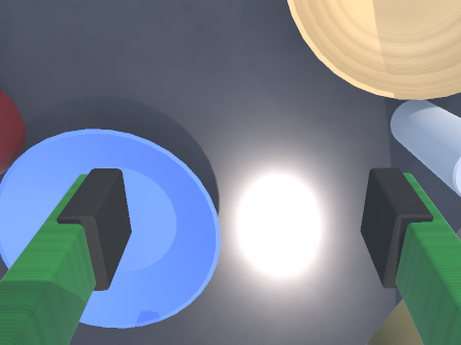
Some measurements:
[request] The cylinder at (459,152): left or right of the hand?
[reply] right
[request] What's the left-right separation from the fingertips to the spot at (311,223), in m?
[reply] 0.047 to the right
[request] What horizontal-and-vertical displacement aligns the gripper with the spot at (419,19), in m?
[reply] 0.107 to the right; 0.016 up
